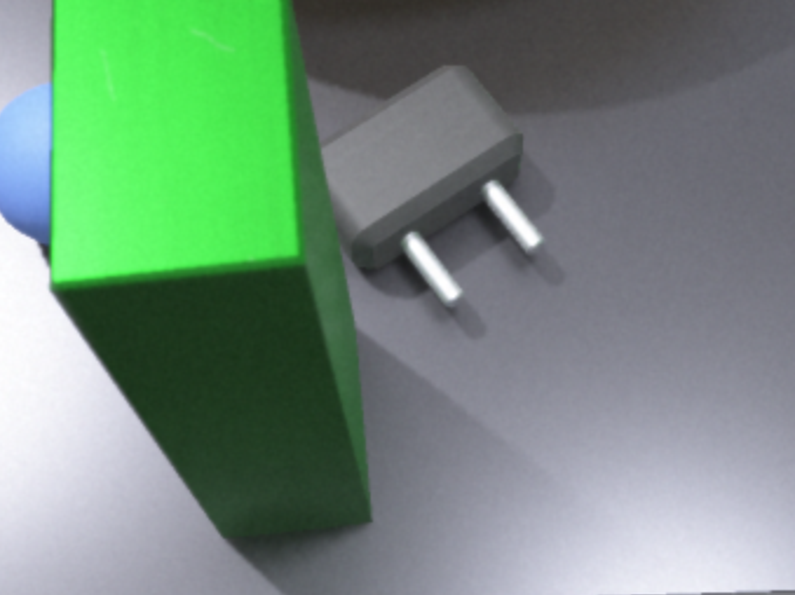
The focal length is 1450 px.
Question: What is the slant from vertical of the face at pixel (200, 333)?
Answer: 0°

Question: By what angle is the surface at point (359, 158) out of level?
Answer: 0°

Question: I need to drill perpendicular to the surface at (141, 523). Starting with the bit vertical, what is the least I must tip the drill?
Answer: 0°

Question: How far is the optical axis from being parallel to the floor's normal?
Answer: 22°

